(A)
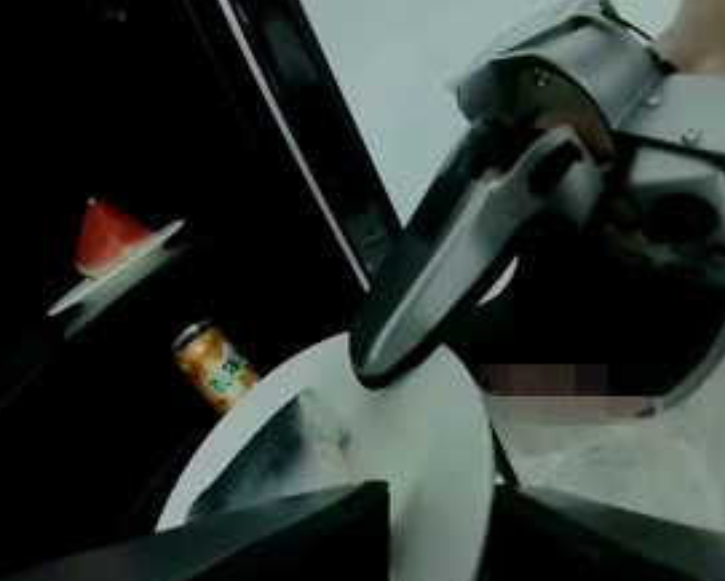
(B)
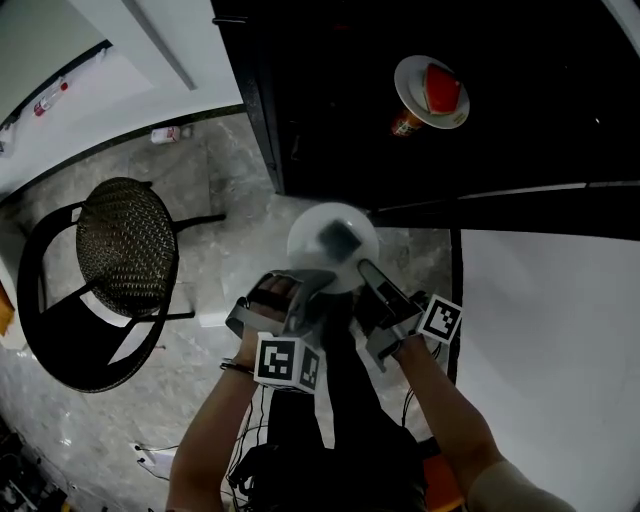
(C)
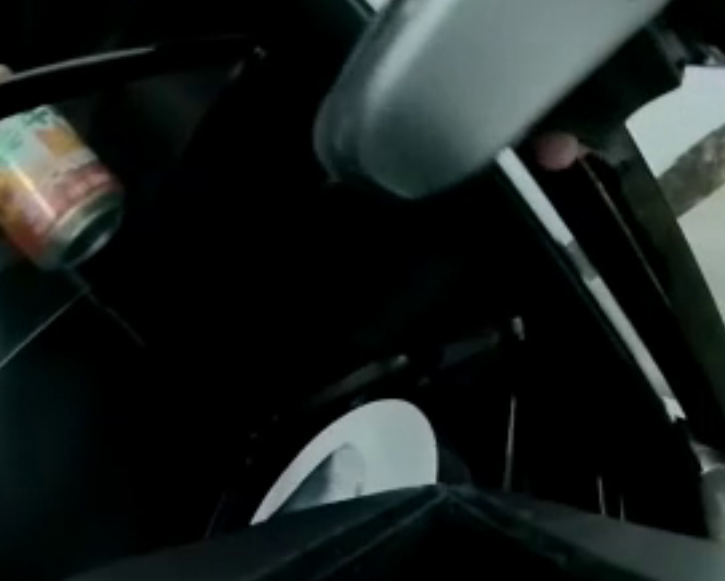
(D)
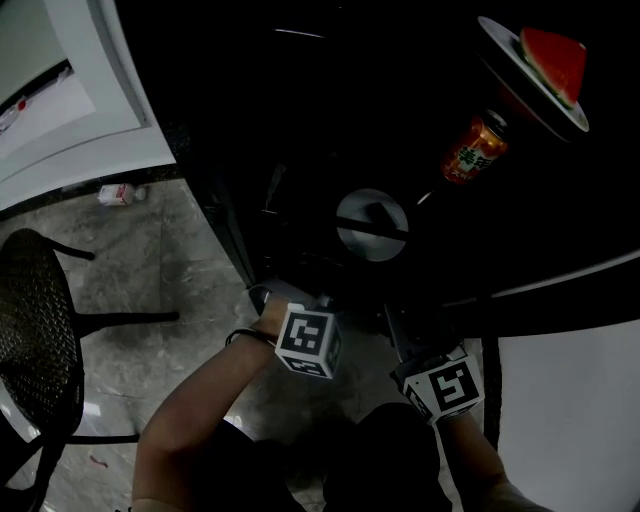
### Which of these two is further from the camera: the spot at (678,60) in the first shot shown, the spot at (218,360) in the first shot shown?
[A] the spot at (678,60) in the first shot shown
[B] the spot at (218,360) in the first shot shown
B

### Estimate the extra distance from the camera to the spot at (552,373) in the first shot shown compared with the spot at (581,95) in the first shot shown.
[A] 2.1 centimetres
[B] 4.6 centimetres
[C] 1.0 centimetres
A

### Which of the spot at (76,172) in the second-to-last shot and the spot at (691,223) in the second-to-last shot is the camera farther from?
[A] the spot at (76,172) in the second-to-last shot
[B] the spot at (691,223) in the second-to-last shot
B

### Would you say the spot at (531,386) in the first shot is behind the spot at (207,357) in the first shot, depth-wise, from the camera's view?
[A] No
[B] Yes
A

